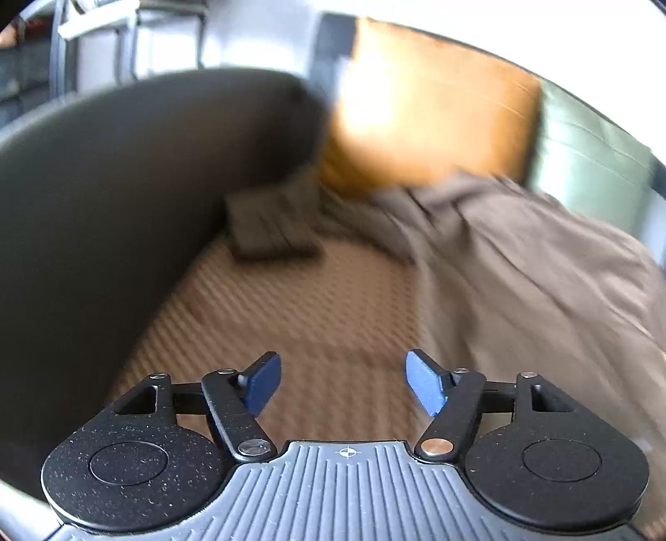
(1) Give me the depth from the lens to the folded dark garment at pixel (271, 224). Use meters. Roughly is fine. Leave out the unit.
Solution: 0.39
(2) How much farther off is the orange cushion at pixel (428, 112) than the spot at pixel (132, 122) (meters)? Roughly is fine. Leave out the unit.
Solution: 0.24
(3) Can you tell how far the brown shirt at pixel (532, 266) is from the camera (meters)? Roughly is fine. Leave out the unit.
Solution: 0.42
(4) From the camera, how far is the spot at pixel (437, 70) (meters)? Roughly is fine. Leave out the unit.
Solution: 0.48
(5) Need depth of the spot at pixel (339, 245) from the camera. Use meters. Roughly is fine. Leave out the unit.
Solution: 0.45
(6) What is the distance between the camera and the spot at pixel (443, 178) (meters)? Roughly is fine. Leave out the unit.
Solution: 0.54
